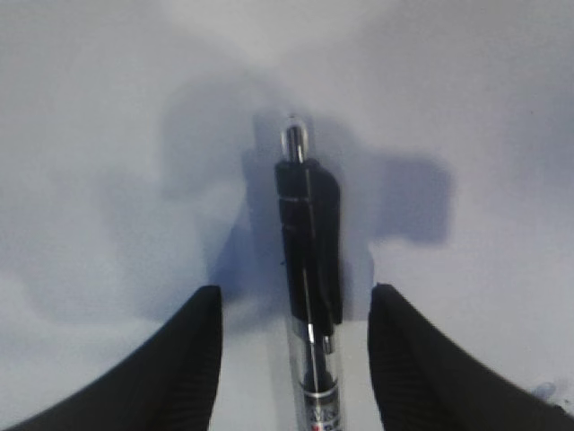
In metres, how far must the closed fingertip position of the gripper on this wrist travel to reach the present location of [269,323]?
0.012

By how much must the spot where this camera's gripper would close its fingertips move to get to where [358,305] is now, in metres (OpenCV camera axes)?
(0.018, -0.001, 0.008)

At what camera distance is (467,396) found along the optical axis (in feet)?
0.230

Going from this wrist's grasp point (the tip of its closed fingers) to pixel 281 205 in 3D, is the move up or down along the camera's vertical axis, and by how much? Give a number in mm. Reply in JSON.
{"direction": "up", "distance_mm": 30}

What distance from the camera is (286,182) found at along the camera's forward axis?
10.9 cm

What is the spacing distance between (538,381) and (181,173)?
126 mm

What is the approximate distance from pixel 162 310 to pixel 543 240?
109mm

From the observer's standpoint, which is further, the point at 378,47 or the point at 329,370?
the point at 329,370

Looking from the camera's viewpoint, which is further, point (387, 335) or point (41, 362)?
point (41, 362)

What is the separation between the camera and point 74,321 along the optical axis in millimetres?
126

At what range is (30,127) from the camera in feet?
0.357

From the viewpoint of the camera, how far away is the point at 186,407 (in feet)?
0.282

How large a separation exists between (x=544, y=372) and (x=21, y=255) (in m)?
0.157

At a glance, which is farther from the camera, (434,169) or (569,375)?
(569,375)

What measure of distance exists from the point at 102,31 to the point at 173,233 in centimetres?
5.2

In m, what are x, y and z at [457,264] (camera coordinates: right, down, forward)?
(0.048, 0.018, 0.125)

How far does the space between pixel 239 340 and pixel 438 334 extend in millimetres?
61

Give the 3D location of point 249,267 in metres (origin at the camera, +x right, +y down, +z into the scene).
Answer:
(-0.011, 0.019, 0.123)

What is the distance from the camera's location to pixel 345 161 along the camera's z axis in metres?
0.115

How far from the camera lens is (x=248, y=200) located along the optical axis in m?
0.117

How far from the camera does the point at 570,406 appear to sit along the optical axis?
14.3cm

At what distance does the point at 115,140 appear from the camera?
11.0 centimetres

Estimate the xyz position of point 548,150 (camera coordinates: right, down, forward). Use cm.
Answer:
(6.8, -1.3, 11.6)

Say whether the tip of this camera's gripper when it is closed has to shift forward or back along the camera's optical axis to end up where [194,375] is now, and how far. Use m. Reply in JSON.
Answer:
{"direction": "back", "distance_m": 0.029}

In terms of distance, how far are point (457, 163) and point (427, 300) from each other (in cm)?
4.1
